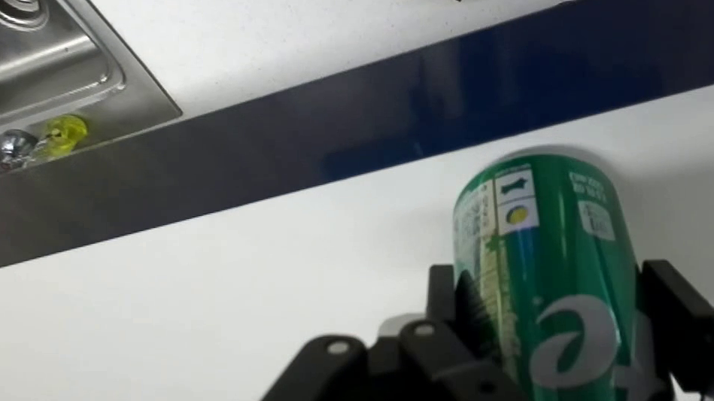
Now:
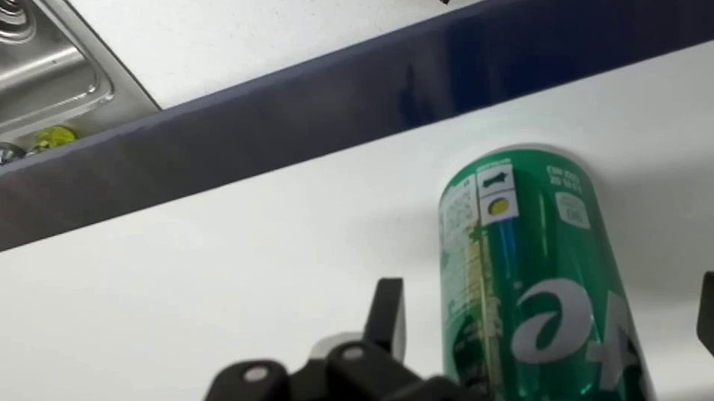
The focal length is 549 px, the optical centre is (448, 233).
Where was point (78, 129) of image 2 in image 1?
[89, 118]
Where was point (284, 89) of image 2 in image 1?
[306, 102]
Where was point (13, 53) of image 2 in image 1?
[26, 41]
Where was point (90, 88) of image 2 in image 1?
[102, 77]
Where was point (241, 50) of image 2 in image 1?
[252, 42]
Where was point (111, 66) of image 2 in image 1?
[124, 57]
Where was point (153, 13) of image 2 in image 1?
[166, 4]
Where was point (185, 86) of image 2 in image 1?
[196, 77]
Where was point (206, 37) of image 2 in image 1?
[218, 30]
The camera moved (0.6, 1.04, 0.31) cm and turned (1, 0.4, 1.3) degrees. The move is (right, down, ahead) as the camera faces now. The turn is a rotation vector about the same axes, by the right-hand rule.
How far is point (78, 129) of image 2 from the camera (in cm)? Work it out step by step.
Match in image 1: (89, 118)
Lens distortion: small
With the camera's turn undone = (89, 118) rotated by (-1, -0.4, -1.3) degrees = (82, 136)
Parallax in y = 136 - 129 = 7 px, too small to triangulate
Depth ≈ 94.8 cm
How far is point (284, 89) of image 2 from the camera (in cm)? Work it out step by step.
Match in image 1: (306, 102)
Lens distortion: small
With the camera's turn undone = (306, 102) rotated by (-1, -0.4, -1.3) degrees = (300, 115)
Parallax in y = 115 - 89 = 26 px
Pixels from centre = 115 - 233 = -118 px
Depth = (focal length * move down - pixels from centre * move ahead) / parallax = (549 * 1.04 - (-118) * 0.31) / 26 = (570.96 - (-36.58)) / 26 = 607.54 / 26 = 23.4 cm
